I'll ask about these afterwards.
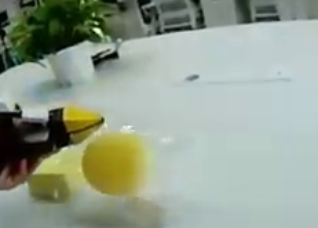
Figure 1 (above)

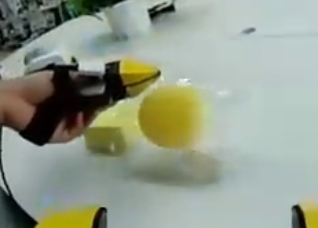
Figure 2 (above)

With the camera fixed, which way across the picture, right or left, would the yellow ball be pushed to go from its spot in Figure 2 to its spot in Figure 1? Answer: Left
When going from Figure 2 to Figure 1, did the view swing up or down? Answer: Up
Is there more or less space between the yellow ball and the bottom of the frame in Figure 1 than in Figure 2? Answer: Less
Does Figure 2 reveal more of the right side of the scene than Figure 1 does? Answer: No
